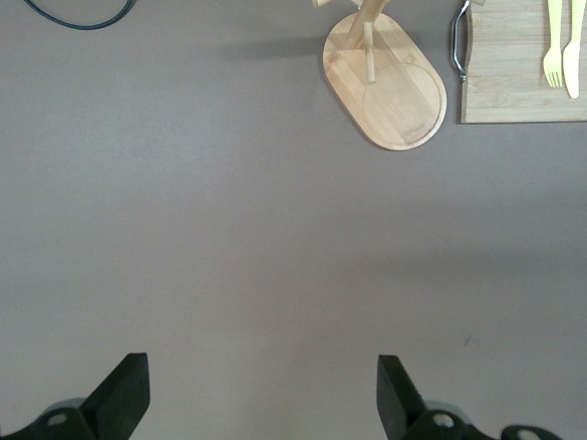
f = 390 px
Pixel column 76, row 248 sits 62 cm from the camera.
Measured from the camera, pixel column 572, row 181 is 62 cm away.
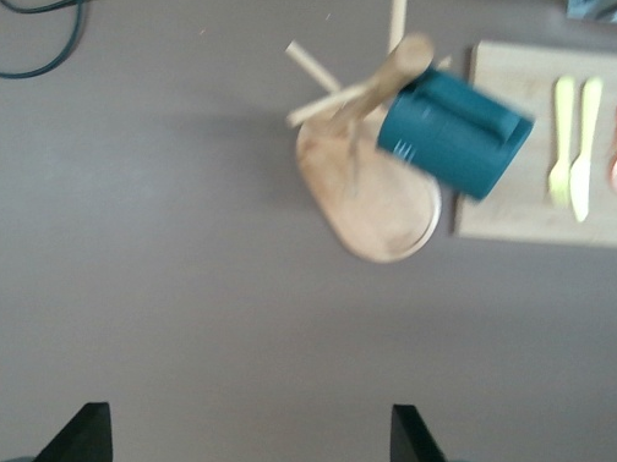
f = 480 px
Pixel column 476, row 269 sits 63 cm from the camera.
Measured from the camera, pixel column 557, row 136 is 61 cm away.
